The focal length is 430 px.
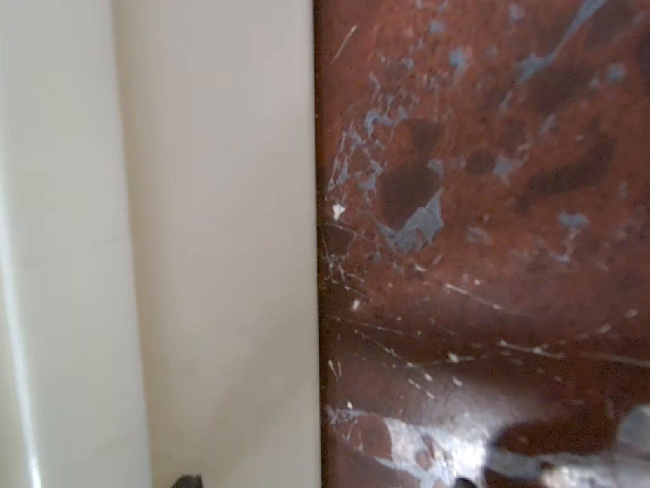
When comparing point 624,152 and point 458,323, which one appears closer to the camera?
point 624,152

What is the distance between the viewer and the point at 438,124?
9.7cm

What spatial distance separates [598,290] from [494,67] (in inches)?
1.79

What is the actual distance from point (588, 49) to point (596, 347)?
5.1cm

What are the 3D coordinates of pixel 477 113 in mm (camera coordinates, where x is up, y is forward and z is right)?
(26, 91, 32)

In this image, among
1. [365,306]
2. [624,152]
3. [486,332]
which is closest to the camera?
[624,152]

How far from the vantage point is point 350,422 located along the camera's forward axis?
127 mm

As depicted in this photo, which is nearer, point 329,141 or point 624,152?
point 624,152

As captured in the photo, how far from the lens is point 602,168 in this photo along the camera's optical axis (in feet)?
0.255

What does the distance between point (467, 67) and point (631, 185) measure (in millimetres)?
38

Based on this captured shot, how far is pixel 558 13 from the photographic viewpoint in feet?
0.261

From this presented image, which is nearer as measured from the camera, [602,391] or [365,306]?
[602,391]

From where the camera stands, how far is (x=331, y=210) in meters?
0.122

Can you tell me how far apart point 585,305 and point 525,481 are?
0.039m

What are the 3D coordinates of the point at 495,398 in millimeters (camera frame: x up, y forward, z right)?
(-32, 96, 38)

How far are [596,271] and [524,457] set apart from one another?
0.041 meters

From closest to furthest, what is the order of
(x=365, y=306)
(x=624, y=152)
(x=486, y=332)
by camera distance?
(x=624, y=152)
(x=486, y=332)
(x=365, y=306)

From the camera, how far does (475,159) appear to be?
93 mm

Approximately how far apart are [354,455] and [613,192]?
3.69 inches

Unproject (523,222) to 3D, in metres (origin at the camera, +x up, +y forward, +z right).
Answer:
(0.004, 0.088, 0.040)

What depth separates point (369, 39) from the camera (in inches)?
4.22

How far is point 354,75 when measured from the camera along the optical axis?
0.365ft

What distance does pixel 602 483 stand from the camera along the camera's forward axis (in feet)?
0.273
